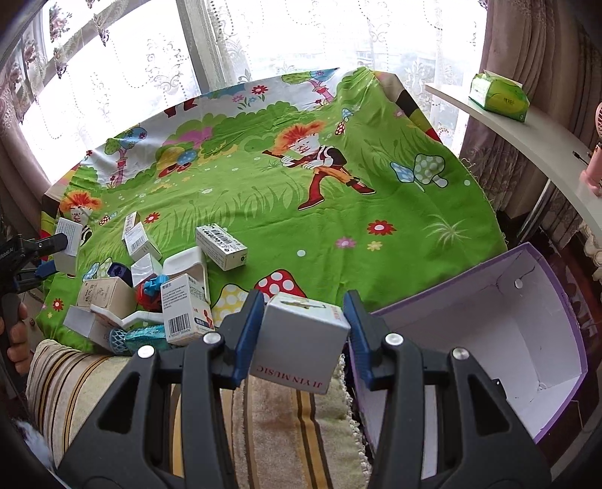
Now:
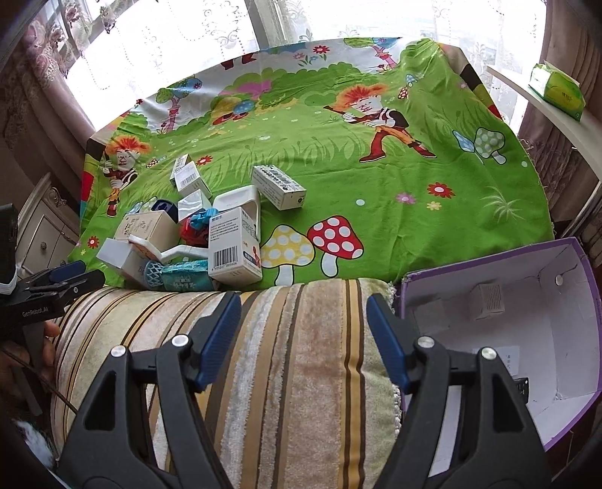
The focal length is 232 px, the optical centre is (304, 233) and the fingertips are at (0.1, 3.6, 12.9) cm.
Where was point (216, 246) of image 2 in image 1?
[169, 314]
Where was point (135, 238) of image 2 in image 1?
[96, 308]
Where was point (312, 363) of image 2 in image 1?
[268, 420]
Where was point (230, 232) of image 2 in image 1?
[180, 300]
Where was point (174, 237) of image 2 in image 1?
[131, 302]
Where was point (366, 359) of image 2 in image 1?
[318, 408]
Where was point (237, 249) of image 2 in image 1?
[188, 316]
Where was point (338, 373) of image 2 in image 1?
[293, 425]
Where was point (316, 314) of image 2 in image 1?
[266, 375]
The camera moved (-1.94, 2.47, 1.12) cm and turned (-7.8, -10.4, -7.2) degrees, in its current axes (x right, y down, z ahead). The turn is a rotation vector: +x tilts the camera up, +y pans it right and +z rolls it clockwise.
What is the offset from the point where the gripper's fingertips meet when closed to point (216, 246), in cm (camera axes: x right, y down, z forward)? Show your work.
Same point in image 1: (169, 314)
Lens distortion: too large to triangulate
Depth by eye ≈ 21.2 cm
Right of the camera ≈ -8.5 cm
Down from the camera ≈ 1.3 cm
From the fingertips = (right, down, depth) - fingertips = (-8.5, 1.3, 21.2) - (0.1, 3.6, 12.9) = (-8.6, -2.3, 8.3) cm
Would the fingertips close on that exact spot? no
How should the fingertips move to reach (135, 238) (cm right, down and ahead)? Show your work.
Same point in image 1: (96, 308)
Lens distortion: too large to triangulate
Depth by eye ≈ 21.1 cm
Right of the camera ≈ -19.1 cm
Down from the camera ≈ 0.5 cm
From the fingertips = (right, down, depth) - fingertips = (-19.1, 0.5, 21.1) - (0.1, 3.6, 12.9) = (-19.2, -3.1, 8.2) cm
Would the fingertips close on that exact spot? no
